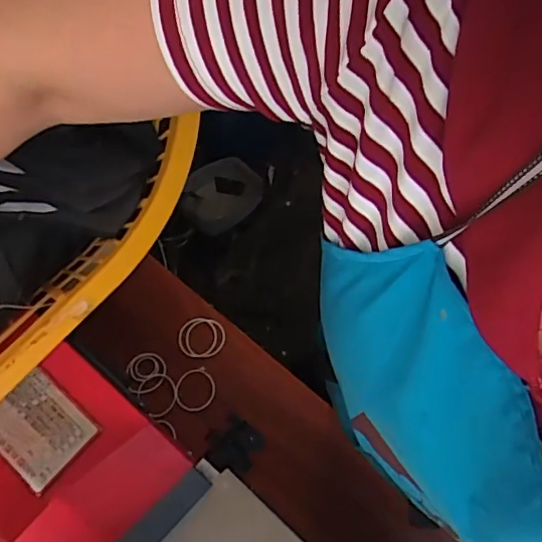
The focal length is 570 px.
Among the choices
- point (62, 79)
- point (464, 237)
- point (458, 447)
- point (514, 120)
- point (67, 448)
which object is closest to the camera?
point (514, 120)

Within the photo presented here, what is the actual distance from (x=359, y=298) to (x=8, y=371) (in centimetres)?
25.7

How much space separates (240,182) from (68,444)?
40.58 inches

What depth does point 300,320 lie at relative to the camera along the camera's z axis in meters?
1.425

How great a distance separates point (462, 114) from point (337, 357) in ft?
0.620

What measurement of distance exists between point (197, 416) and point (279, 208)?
887mm

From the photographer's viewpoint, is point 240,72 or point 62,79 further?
point 62,79

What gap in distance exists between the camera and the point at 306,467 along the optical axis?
0.635 metres

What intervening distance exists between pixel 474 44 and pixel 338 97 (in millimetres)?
60

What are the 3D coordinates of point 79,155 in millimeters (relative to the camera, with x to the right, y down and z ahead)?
(-161, -98, 483)

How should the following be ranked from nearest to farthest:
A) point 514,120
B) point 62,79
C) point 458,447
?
point 514,120 < point 458,447 < point 62,79

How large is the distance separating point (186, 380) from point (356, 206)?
44.1 centimetres

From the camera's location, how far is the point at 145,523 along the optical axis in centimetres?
39.3

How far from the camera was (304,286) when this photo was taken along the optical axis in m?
1.475

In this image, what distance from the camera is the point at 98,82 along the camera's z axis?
0.318 metres

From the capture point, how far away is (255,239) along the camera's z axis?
57.09 inches

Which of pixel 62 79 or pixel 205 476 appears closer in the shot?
pixel 62 79

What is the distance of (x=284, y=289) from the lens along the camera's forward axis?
145.0 cm

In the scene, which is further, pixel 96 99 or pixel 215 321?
pixel 215 321

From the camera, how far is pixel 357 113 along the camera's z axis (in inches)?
10.05

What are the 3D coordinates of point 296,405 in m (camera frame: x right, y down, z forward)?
(0.029, 0.155, 0.663)

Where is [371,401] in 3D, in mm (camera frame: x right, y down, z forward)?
(57, 75, 329)

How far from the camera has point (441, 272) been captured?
0.253 m
